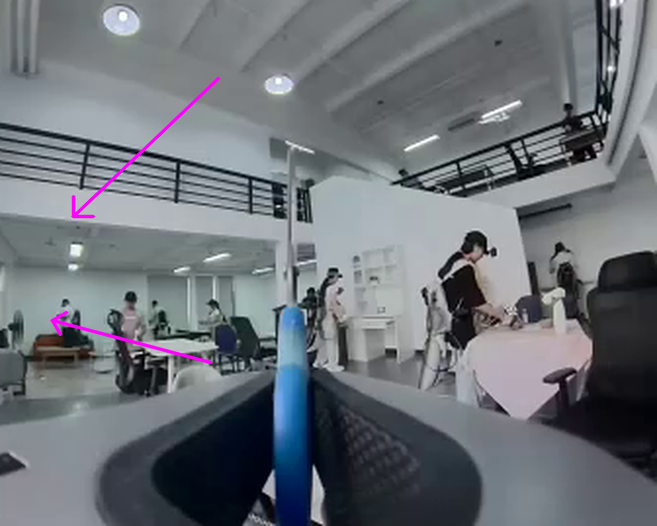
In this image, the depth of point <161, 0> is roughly 10 feet.
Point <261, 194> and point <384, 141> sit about 14 feet from each other.
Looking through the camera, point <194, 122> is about 15 feet away.
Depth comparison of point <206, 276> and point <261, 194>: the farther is point <206, 276>.
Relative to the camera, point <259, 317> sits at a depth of 28 feet.
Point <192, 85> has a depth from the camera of 15 feet.
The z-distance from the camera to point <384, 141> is 26 feet.
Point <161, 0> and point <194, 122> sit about 7 feet from each other.
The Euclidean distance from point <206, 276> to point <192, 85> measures 15 feet.
